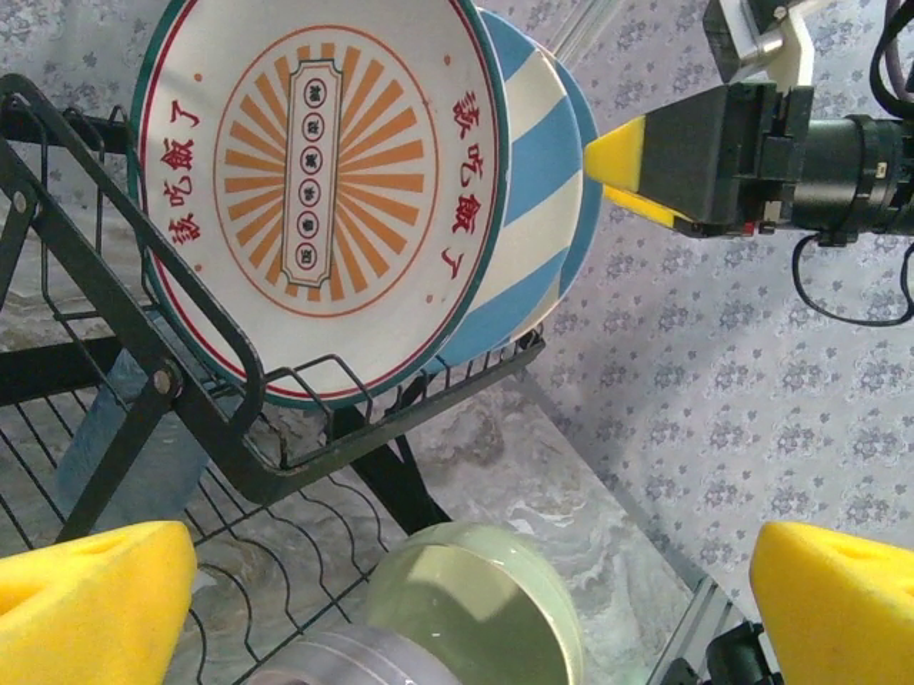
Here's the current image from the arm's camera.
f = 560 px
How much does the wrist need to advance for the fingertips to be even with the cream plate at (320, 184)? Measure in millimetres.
182
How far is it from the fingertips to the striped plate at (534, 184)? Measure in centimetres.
21.7
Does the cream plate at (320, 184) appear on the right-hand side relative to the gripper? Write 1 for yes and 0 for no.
0
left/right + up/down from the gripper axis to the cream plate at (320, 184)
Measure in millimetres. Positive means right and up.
[-66, 29]
